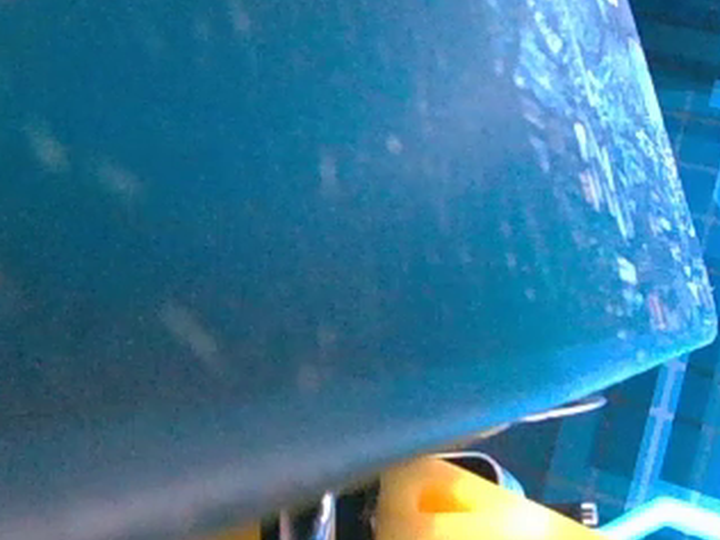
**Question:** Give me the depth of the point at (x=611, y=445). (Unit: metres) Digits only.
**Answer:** 0.673

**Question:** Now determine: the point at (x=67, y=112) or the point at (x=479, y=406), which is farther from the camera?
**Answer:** point at (x=479, y=406)

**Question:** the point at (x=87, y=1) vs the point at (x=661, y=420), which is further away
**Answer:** point at (x=661, y=420)

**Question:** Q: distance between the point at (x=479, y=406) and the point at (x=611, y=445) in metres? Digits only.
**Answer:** 0.630

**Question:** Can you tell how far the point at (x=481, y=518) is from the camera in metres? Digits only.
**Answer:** 0.078

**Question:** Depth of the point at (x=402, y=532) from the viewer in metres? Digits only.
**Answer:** 0.075

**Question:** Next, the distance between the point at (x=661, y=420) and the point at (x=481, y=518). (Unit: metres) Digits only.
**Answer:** 0.633

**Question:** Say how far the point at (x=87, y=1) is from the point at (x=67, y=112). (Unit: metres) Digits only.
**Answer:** 0.007

